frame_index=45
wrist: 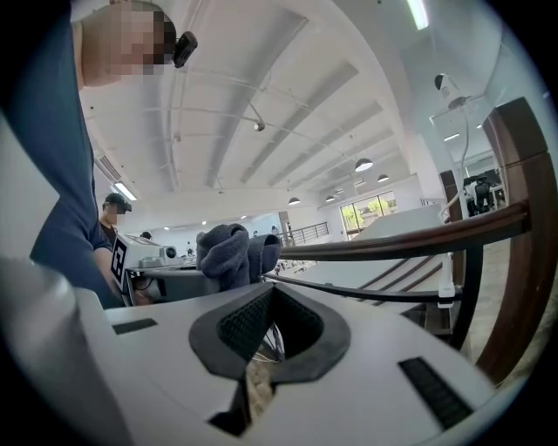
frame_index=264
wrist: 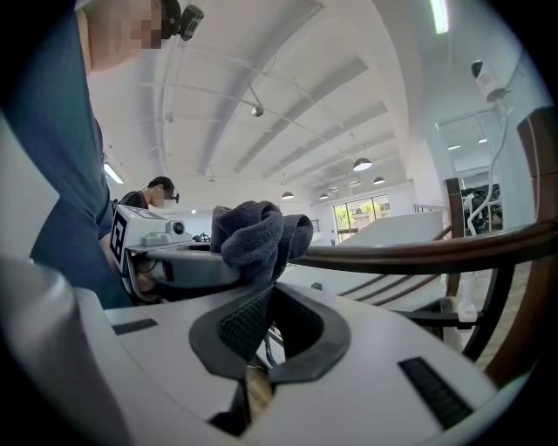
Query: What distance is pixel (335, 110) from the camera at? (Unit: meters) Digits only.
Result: 2.56
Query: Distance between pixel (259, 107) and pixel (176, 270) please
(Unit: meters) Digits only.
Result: 2.43
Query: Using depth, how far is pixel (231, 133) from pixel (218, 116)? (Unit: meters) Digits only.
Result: 0.62
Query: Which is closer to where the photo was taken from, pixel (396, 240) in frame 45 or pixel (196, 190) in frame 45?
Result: pixel (396, 240) in frame 45
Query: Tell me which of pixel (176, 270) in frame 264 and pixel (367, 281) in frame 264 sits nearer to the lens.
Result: pixel (176, 270) in frame 264
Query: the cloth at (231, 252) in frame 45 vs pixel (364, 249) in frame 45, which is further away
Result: pixel (364, 249) in frame 45
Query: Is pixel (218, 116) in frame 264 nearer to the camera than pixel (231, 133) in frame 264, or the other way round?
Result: pixel (218, 116) in frame 264
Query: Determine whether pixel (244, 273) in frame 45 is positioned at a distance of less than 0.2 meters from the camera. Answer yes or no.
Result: Yes
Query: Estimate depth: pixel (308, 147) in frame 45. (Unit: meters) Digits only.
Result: 4.07
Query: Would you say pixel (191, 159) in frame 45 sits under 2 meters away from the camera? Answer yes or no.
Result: No
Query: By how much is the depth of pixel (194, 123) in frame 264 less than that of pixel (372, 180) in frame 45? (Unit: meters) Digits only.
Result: 2.71
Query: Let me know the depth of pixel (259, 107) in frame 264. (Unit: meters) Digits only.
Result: 1.70
